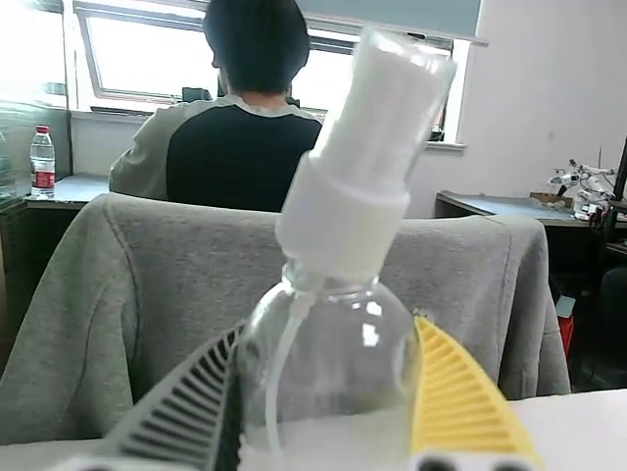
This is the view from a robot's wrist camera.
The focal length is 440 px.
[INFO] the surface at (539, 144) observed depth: 2667 millimetres.
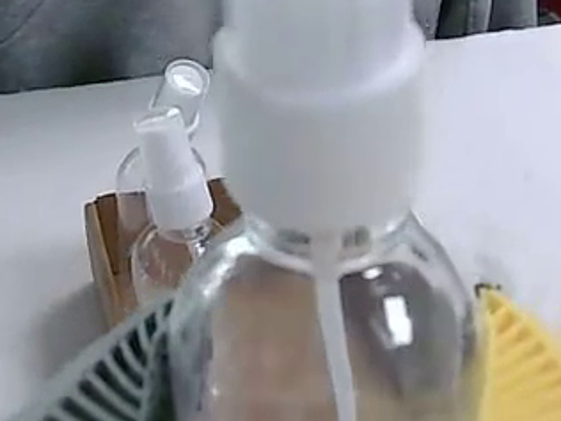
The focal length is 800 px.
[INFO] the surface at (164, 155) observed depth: 285 millimetres.
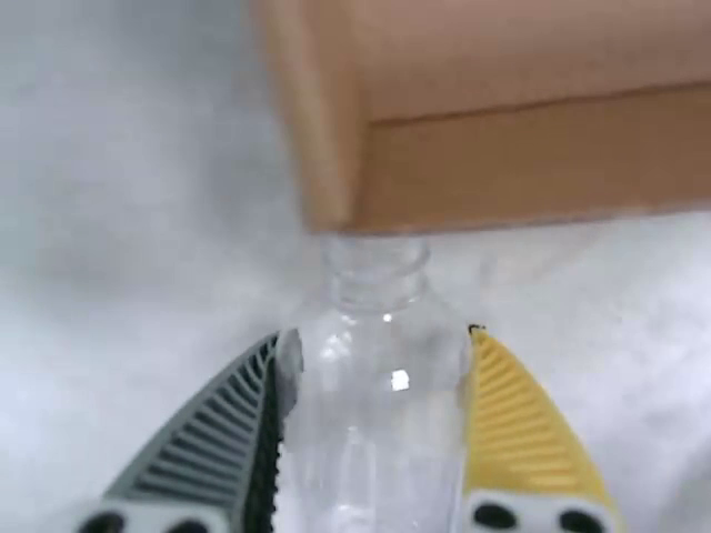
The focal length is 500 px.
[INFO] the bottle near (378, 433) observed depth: 103 millimetres.
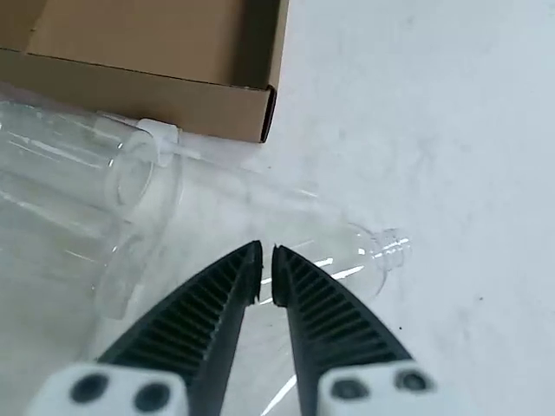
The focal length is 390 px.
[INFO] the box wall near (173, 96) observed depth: 212 millimetres.
